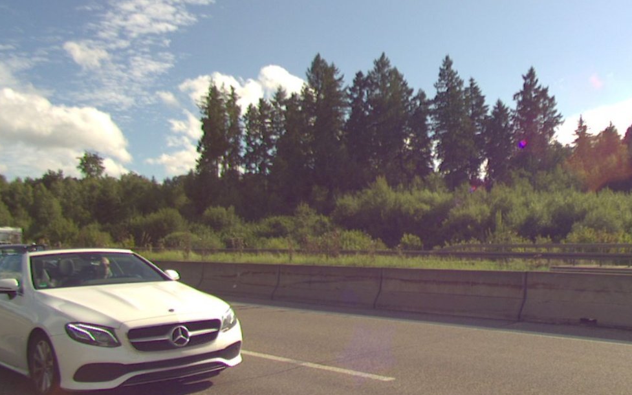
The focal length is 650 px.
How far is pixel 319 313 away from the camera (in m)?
13.6

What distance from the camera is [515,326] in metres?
10.6

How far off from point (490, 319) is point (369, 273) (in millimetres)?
3379

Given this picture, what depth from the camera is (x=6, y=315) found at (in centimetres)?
723

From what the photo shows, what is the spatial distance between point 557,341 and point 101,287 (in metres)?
6.22

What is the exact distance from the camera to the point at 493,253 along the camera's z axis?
36.1 m

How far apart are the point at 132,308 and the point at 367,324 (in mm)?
4896

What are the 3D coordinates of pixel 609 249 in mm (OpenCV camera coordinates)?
(13201, 2215, 27404)

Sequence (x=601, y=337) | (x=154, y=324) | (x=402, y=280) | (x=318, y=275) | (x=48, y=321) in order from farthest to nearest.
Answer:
(x=318, y=275)
(x=402, y=280)
(x=601, y=337)
(x=154, y=324)
(x=48, y=321)

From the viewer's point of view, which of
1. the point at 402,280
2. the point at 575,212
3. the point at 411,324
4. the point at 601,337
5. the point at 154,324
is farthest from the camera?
the point at 575,212

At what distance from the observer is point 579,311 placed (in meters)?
9.88

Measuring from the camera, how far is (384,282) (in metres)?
13.3

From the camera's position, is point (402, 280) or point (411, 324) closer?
point (411, 324)

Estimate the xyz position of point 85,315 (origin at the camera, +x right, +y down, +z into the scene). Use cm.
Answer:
(-244, 125, 734)

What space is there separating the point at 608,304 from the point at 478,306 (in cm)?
247

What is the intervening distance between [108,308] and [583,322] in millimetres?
7000

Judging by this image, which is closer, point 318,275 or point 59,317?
point 59,317

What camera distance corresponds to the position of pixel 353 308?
1367 cm

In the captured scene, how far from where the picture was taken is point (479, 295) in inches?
452

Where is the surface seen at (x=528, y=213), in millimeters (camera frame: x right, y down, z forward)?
(26165, 1779, 76649)

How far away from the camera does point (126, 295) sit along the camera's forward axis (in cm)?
804

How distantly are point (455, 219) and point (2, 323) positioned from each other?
230 ft
